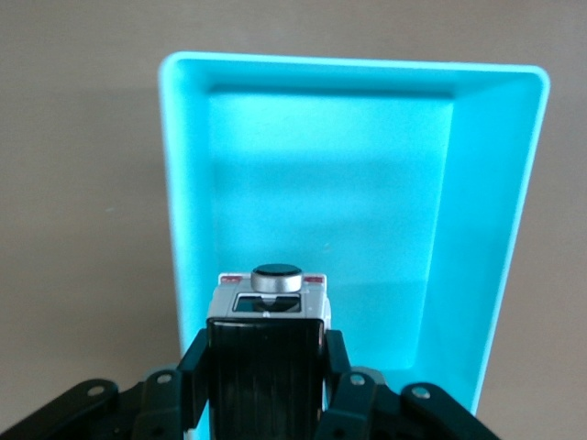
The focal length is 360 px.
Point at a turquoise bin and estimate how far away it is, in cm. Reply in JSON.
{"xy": [376, 174], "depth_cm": 33.5}
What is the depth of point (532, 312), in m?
0.39
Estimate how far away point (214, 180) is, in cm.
32.6
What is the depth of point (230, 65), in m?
0.22
